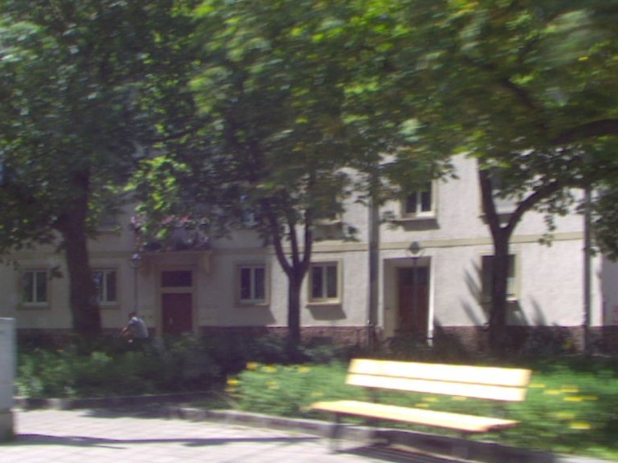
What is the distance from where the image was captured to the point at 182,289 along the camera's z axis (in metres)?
32.1

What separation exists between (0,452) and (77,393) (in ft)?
10.5

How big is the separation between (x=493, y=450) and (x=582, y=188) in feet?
57.4

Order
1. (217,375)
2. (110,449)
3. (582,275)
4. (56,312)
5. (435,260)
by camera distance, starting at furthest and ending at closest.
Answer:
1. (56,312)
2. (435,260)
3. (582,275)
4. (217,375)
5. (110,449)

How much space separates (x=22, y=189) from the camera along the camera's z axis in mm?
17818

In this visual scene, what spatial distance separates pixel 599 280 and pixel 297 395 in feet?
65.8

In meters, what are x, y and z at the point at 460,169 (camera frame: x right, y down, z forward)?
(5.45, -2.07, 29.19)

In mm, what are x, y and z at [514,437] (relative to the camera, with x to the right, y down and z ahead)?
(1800, 1741, 6798)

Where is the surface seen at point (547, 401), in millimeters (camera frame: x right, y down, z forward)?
(2089, 1447, 6876)

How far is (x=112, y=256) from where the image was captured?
32605mm

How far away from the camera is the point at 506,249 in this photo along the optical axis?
24179 mm

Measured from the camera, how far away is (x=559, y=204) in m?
27.4

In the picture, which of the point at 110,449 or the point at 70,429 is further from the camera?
the point at 70,429

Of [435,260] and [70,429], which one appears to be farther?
[435,260]

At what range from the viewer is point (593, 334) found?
2629cm

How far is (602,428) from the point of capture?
665cm

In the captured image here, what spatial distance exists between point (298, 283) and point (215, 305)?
18.9 feet

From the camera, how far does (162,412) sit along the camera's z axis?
424 inches

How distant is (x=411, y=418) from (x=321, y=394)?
2.21 metres

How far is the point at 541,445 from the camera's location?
6.73m

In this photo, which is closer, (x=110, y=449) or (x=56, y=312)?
(x=110, y=449)

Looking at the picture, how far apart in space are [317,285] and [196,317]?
5356mm

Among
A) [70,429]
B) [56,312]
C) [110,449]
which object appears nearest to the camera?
[110,449]
